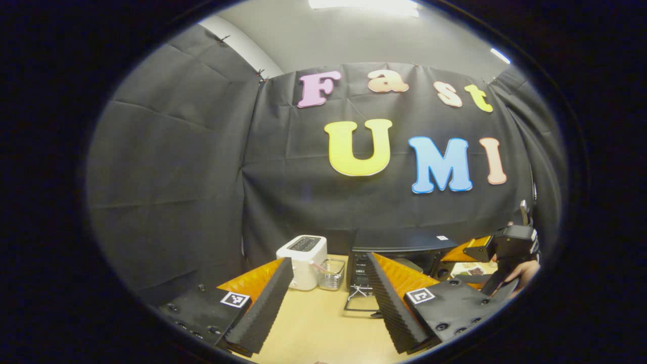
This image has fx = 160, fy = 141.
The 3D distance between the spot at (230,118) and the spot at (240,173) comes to 0.394m.
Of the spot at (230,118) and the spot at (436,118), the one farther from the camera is the spot at (230,118).
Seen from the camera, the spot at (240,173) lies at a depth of 0.858m.
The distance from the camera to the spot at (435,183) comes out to 0.649m.
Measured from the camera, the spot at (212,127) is 0.667m away.
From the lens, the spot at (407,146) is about 0.711m away.
